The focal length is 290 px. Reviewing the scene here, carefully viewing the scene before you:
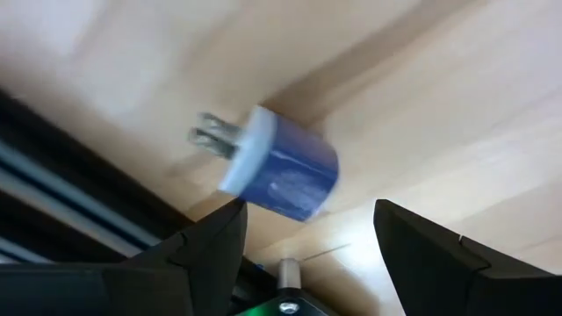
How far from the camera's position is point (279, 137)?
0.094 meters

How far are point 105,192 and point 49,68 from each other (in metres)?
0.054

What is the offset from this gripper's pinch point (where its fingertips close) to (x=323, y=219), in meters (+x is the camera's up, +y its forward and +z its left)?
(-0.011, 0.039, -0.011)

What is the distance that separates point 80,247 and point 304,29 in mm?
147

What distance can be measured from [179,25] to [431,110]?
0.324 ft

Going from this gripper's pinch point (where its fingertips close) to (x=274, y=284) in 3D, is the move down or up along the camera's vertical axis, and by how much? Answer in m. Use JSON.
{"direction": "down", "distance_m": 0.056}

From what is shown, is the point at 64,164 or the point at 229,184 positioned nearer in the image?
the point at 229,184

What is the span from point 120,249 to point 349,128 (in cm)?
12.6

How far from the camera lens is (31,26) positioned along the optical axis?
3.72 inches

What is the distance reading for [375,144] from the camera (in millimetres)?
122

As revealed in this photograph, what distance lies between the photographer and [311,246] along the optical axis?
0.530 feet

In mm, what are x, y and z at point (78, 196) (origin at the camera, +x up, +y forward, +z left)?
(-15, 118, 86)

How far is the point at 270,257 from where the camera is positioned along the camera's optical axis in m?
0.168

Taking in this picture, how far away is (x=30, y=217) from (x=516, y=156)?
0.222m

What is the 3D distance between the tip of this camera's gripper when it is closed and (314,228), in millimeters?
47

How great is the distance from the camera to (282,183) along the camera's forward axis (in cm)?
9.5

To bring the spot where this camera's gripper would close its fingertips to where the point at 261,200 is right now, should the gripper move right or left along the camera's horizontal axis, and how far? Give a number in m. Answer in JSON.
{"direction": "left", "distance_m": 0.018}

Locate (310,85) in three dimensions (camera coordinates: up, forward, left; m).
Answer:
(0.028, 0.107, -0.010)

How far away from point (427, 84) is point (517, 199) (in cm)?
8.7

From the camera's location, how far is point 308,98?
0.110m

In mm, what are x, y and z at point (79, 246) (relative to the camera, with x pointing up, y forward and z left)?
(-43, 141, 102)

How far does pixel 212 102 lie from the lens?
11.1cm

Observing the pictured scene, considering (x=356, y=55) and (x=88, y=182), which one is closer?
(x=356, y=55)

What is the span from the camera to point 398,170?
5.13 inches

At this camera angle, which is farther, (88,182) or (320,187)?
(88,182)
